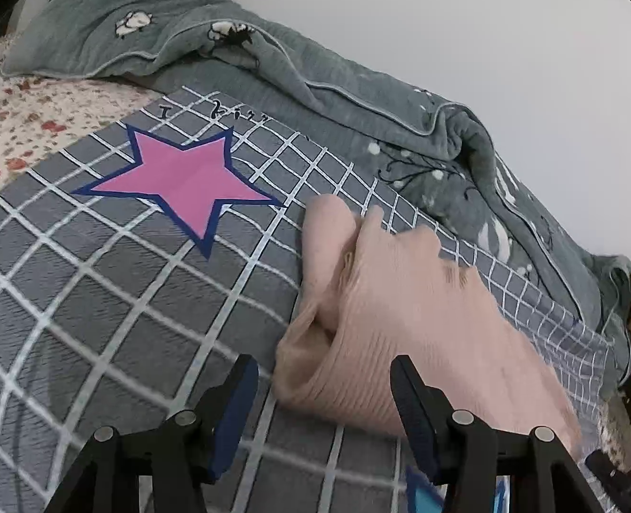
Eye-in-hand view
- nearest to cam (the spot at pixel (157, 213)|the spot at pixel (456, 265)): the spot at pixel (157, 213)
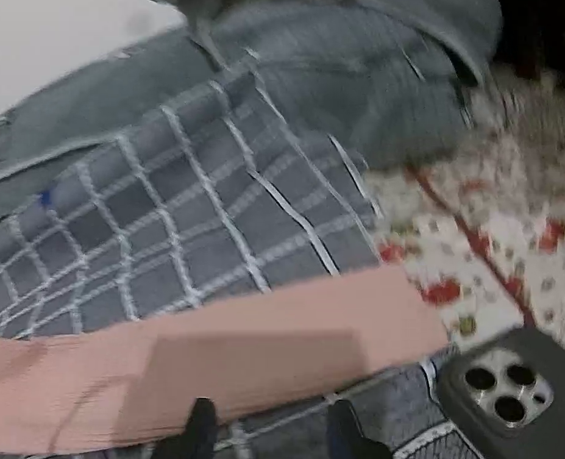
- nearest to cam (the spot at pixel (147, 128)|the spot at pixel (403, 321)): the spot at pixel (403, 321)
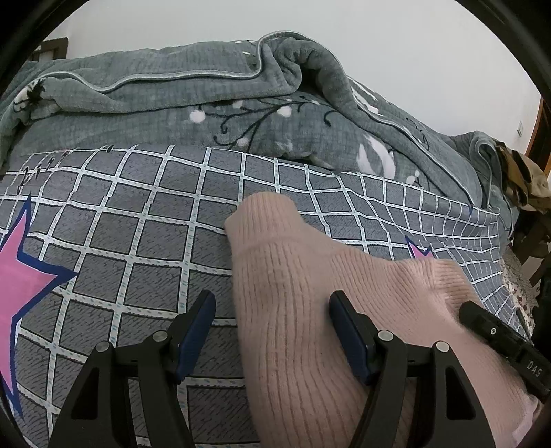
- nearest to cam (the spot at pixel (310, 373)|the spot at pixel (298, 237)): the spot at pixel (310, 373)
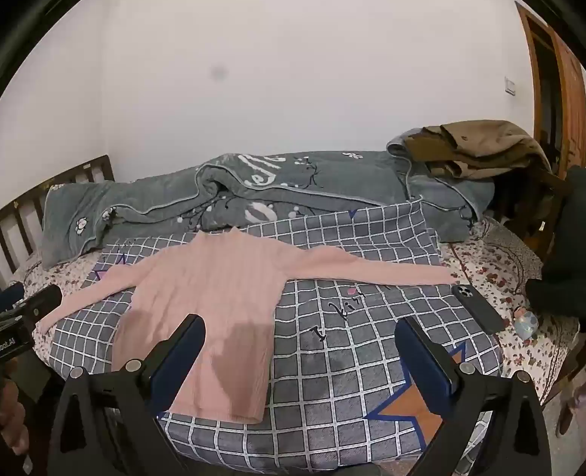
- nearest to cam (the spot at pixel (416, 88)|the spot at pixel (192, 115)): the spot at pixel (416, 88)
